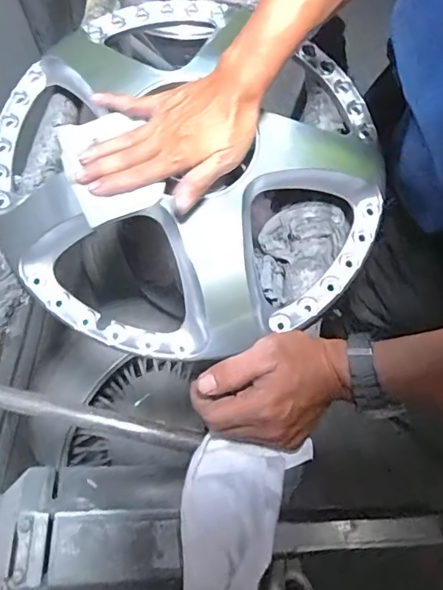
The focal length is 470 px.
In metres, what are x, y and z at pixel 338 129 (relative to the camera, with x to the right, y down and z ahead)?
(0.136, -0.203, 0.528)

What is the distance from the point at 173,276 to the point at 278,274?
0.361m

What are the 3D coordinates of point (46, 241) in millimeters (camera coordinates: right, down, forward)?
(-166, -58, 429)

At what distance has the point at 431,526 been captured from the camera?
44.9cm

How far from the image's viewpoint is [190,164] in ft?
1.326

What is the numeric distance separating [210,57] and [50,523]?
17.35 inches

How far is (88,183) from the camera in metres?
0.414

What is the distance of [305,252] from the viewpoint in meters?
0.495

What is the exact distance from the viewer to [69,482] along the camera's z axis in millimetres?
402

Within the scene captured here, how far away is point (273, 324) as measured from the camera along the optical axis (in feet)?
1.523

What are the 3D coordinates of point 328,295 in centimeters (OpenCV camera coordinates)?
(10.1, -1.1, 47.0)

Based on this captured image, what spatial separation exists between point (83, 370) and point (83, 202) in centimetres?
37.9

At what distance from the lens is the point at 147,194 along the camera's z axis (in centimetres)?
42.4

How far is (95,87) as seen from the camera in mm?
436

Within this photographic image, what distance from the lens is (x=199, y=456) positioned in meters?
0.438
